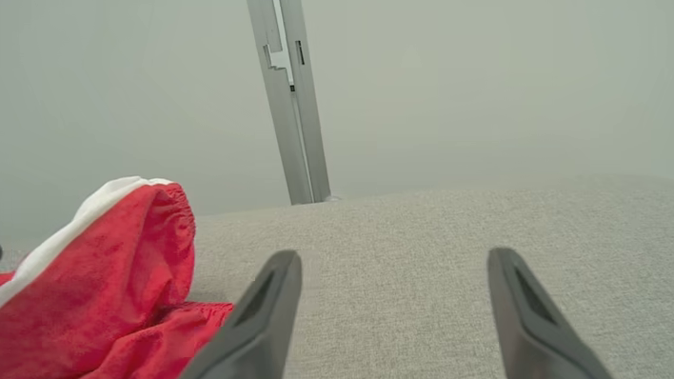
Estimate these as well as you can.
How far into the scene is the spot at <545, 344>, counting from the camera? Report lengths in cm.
7.8 centimetres
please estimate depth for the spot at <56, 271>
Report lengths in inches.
8.5 inches
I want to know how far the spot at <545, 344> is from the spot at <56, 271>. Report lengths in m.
0.212 metres
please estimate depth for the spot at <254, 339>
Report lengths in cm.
8.4 centimetres
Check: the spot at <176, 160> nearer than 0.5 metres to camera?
no
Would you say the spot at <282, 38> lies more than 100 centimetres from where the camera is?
no
